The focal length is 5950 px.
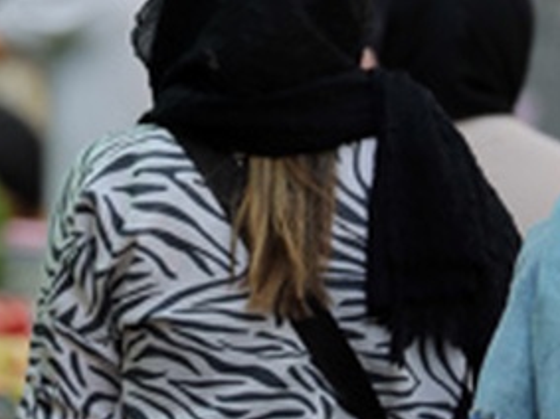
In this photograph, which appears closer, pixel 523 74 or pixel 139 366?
pixel 139 366

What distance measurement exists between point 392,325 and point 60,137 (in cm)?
810

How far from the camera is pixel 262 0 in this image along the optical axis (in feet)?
24.8

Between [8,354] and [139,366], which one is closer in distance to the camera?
[139,366]

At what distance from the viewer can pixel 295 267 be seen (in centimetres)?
755

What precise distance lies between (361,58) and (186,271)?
420 millimetres

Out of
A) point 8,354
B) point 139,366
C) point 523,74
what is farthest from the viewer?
point 8,354

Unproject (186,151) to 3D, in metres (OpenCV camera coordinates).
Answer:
(-0.12, -0.08, 7.71)

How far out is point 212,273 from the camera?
25.1 feet

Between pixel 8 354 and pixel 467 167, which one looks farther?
pixel 8 354

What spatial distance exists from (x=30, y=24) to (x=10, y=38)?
0.11 meters

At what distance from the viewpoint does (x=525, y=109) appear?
21.6 meters

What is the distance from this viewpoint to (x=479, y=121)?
34.5 ft

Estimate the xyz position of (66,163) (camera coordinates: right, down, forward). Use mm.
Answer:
(-570, -124, 15871)

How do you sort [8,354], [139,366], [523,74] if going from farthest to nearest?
[8,354]
[523,74]
[139,366]

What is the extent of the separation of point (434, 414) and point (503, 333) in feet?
2.11

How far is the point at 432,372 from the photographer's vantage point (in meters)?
7.76

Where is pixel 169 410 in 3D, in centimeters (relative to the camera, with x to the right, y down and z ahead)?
(-14, 26, 770)

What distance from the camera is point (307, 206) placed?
25.1 feet

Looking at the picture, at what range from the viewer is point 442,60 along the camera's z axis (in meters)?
10.7

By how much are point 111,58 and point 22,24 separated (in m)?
0.25

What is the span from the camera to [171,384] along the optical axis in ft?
25.3

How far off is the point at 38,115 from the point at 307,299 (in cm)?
3290
